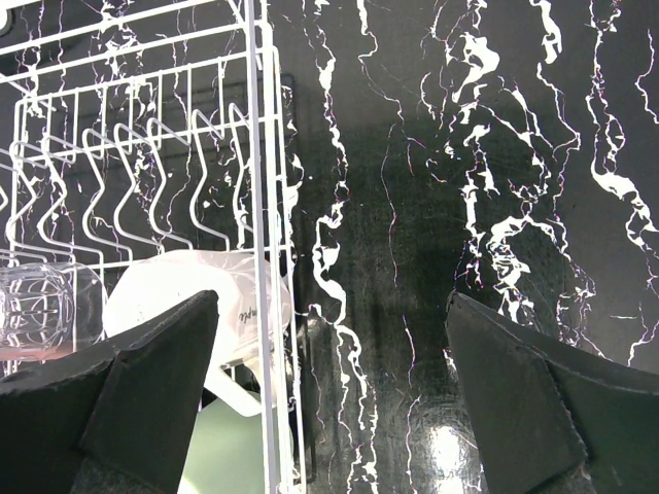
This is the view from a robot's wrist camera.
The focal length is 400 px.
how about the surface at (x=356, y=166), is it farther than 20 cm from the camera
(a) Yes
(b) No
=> (a) Yes
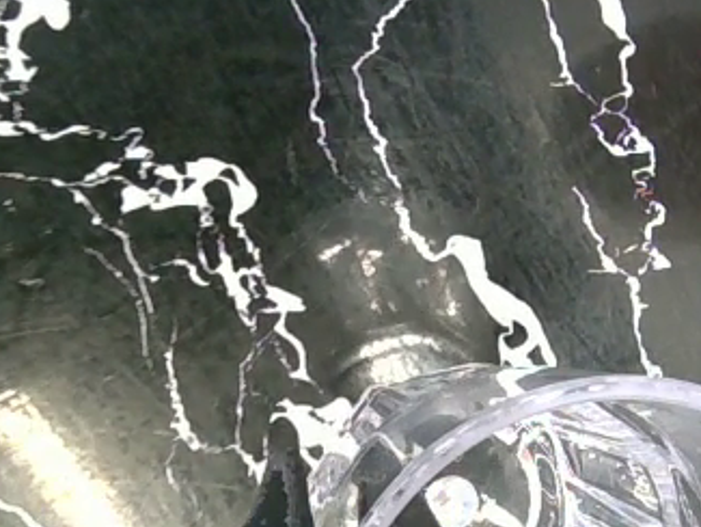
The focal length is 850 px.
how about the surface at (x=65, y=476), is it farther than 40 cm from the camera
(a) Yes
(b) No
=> (b) No
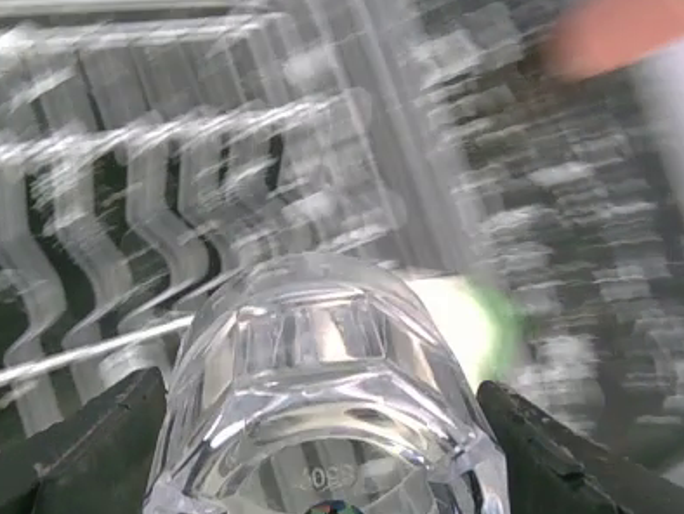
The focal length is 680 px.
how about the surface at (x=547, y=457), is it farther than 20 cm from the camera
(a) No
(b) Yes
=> (a) No
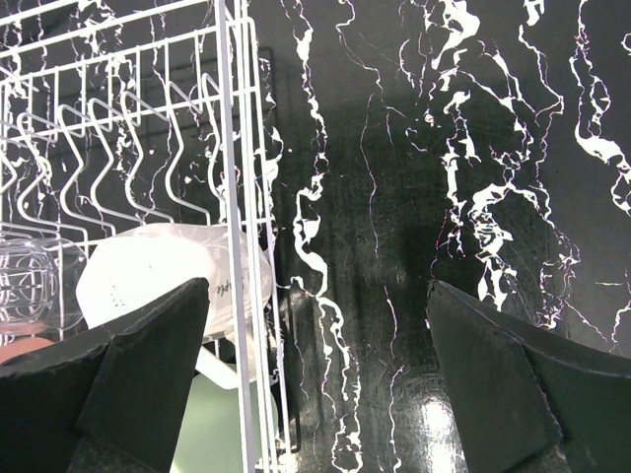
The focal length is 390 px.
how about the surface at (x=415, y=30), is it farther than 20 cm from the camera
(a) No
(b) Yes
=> (b) Yes
